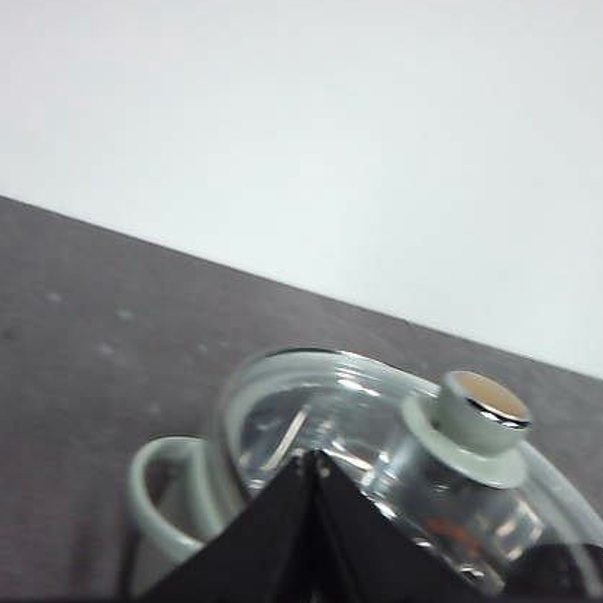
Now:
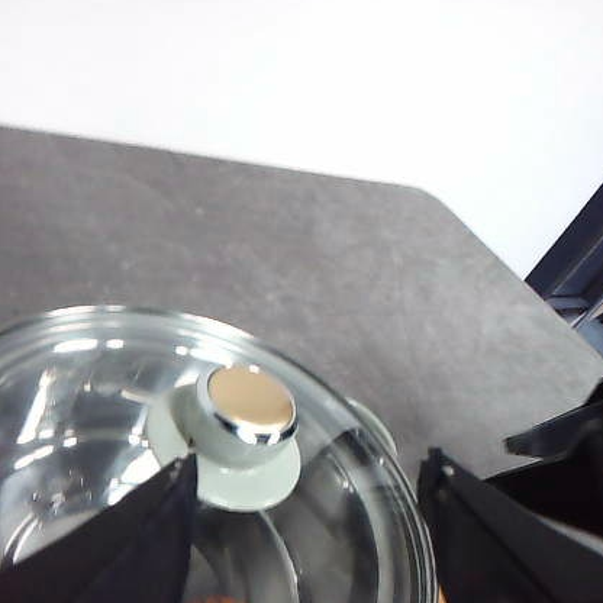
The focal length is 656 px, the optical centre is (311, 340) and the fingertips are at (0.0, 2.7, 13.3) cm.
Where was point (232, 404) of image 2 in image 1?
[476, 394]
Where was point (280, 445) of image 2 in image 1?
[511, 437]
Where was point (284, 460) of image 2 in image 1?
[512, 458]
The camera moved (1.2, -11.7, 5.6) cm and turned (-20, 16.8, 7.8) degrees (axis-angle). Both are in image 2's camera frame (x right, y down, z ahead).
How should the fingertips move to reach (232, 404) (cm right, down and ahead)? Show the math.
Match in image 1: (476, 394)
Lens distortion: small
Corrected for the turn = (476, 394) rotated by (20, -16.8, -7.8) degrees = (271, 151)
Parallax in y = 151 - 404 = -253 px
Pixels from centre = 151 - 340 = -189 px
Depth = (focal length × move down - pixels from centre × move ahead) / parallax = (656 × (-11.7) - (-189) × 5.6) / (-253) = (-7675.2 - (-1058.4)) / (-253) = -6616.8 / (-253) = 26.2 cm
Right of the camera = (x - centre x) × depth / focal length = (232 - 311) × 26.2 / 656 = -3.2 cm
Down from the camera = (y - centre y) × depth / focal length = (404 - 340) × 26.2 / 656 = 2.6 cm
From the fingertips = (right, down, depth) - fingertips = (-3.2, 2.6, 26.2) - (0.0, 2.7, 13.3) = (-3.2, -0.1, 12.9) cm
Would closing now pinch that exact spot? no
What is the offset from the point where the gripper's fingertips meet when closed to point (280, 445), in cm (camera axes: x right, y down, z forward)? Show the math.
Match in image 1: (511, 437)
Lens distortion: small
Corrected for the turn = (511, 437) rotated by (20, -16.8, -7.8) degrees = (308, 191)
Parallax in y = 191 - 445 = -254 px
Pixels from centre = 191 - 340 = -149 px
Depth = (focal length × move down - pixels from centre × move ahead) / parallax = (656 × (-11.7) - (-149) × 5.6) / (-254) = (-7675.2 - (-834.4)) / (-254) = -6840.8 / (-254) = 26.9 cm
Right of the camera = (x - centre x) × depth / focal length = (280 - 311) × 26.9 / 656 = -1.3 cm
Down from the camera = (y - centre y) × depth / focal length = (445 - 340) × 26.9 / 656 = 4.3 cm
From the fingertips = (right, down, depth) - fingertips = (-1.3, 4.3, 26.9) - (0.0, 2.7, 13.3) = (-1.3, 1.6, 13.6) cm
Would closing now pinch that exact spot? no
